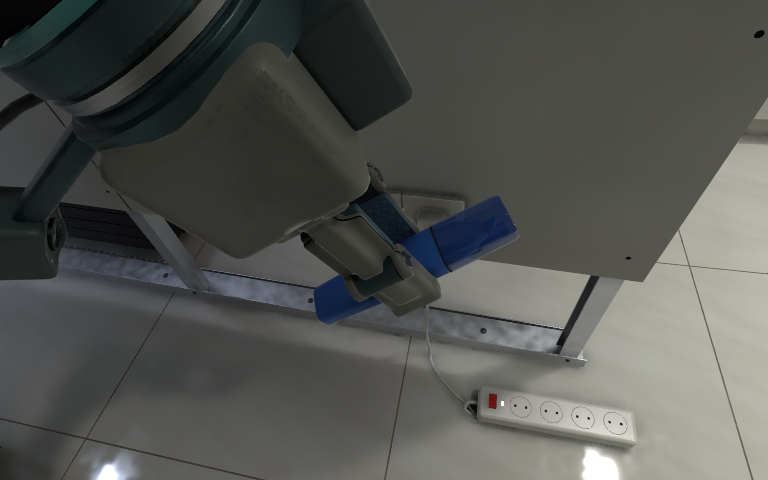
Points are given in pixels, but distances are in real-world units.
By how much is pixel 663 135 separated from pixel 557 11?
0.567 feet

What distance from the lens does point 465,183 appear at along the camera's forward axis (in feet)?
1.774

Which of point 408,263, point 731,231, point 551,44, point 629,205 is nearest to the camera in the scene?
point 408,263

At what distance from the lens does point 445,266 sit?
0.682 ft

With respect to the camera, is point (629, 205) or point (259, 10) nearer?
point (259, 10)

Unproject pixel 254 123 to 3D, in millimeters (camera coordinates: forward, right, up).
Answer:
(93, -29, 26)

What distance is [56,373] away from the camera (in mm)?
939

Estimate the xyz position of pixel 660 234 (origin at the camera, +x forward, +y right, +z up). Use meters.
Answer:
(0.527, 0.344, 0.007)

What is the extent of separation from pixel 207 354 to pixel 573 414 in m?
0.753

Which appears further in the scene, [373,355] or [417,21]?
[373,355]

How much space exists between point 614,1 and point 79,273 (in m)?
1.281

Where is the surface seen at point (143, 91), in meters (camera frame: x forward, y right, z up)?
(0.089, -0.050, 0.031)

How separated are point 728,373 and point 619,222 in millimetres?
540

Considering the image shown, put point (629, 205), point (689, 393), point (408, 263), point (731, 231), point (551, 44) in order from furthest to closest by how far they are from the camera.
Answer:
point (731, 231) > point (689, 393) > point (629, 205) > point (551, 44) > point (408, 263)

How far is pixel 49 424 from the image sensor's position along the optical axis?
34.11 inches

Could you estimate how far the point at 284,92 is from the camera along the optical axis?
0.091 meters

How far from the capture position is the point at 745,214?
41.34 inches

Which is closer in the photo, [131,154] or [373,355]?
[131,154]

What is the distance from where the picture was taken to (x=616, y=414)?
75.1 cm

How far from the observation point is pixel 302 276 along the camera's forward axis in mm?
1049

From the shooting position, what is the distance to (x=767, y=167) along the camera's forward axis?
3.754 ft

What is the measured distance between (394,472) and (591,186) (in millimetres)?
587

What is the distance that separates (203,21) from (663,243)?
600 millimetres
